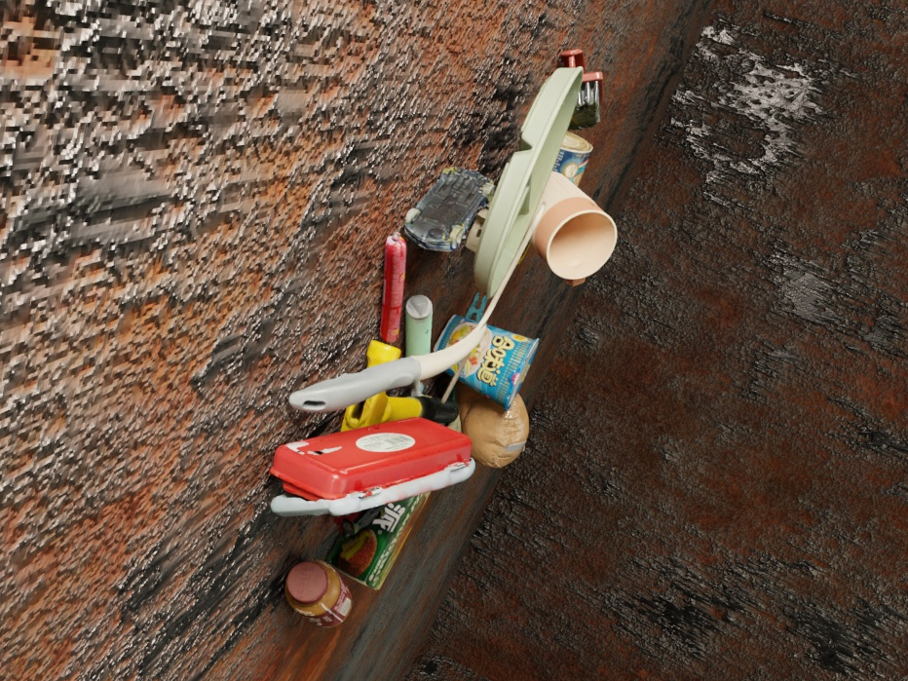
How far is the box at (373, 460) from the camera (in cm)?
75.2
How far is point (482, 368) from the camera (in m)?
1.051
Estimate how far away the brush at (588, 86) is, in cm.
103.9
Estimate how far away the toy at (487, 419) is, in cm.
123.8
